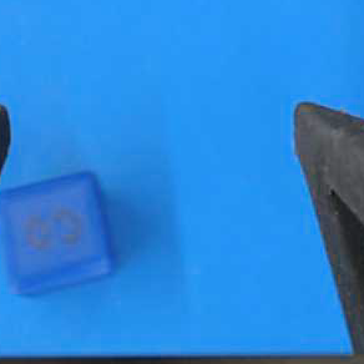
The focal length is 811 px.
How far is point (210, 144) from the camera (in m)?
0.358
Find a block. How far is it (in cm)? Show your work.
Location: (56, 230)
Opposite edges: (43, 181), (67, 286)
Size in pixels = sqrt((67 - 43)^2 + (286 - 181)^2) = 108 px
Real size: about 4.0 cm
Depth = focal length * real size / size in pixels = 811 * 4.0 / 108 = 30.0 cm
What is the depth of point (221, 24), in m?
0.372
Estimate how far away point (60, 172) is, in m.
0.349
